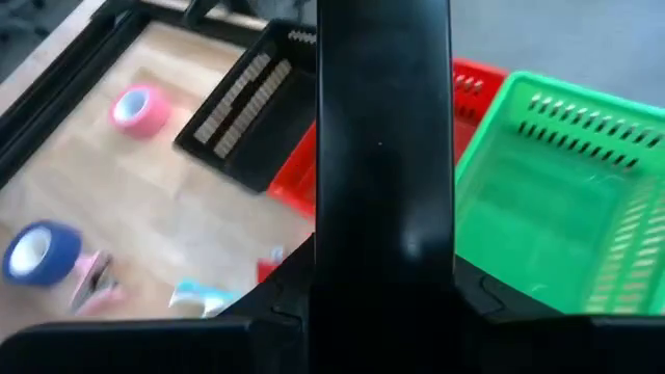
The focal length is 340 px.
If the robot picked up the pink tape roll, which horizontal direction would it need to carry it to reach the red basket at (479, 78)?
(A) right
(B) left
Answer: A
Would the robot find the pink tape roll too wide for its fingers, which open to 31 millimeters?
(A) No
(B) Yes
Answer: B
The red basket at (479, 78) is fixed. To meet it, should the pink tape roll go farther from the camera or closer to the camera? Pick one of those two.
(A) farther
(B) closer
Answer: B
